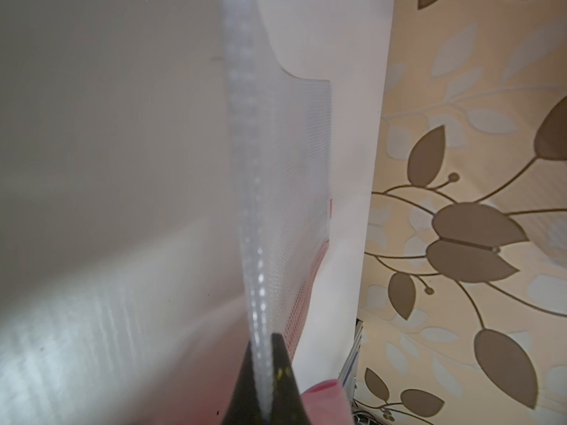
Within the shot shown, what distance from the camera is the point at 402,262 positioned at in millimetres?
554

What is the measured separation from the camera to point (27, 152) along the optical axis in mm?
66

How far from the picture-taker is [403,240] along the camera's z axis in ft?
1.777

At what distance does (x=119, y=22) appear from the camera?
0.081m

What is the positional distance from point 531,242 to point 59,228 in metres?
0.613

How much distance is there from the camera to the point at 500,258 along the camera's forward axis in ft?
1.519

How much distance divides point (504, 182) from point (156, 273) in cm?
54.8

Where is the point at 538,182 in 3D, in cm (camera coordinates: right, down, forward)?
(40.7, -4.5, 41.3)

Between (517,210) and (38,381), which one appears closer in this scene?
(38,381)

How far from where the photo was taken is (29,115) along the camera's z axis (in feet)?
0.215

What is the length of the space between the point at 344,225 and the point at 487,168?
0.956 feet

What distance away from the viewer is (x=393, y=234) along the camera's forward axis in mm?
549

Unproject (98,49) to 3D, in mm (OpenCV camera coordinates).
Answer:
(-64, -53, 77)

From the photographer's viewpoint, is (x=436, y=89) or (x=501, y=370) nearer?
(x=436, y=89)

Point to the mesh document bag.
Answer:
(281,184)

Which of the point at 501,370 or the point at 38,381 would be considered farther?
the point at 501,370

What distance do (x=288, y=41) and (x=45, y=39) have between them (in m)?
0.142

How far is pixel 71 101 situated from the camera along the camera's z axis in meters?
0.073
